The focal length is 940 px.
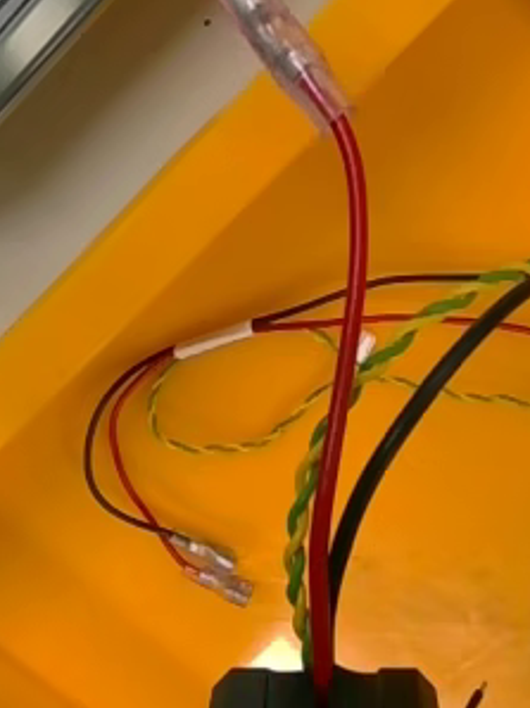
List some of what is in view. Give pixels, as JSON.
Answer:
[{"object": "red cable", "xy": [352, 314]}]

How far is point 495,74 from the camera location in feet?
0.752

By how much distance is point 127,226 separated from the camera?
0.190 meters

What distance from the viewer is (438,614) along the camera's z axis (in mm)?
298

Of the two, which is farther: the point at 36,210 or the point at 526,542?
the point at 526,542

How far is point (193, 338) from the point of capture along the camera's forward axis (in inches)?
10.48

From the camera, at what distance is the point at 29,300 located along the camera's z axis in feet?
0.895

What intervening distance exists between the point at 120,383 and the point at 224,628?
0.090 metres

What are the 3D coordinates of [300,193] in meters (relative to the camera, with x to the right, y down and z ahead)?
(0.010, -0.043, 0.248)

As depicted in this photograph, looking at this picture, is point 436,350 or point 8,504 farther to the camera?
point 8,504

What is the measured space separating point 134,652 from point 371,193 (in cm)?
17.0

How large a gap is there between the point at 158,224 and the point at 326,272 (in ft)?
0.256

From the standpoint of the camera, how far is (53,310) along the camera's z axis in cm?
19.9

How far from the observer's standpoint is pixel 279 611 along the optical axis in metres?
0.304

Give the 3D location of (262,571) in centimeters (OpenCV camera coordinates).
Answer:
(0.0, 6.6, 29.8)

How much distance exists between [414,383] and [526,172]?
0.221 ft

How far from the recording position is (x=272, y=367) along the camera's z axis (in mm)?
268

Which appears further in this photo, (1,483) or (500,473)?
(1,483)
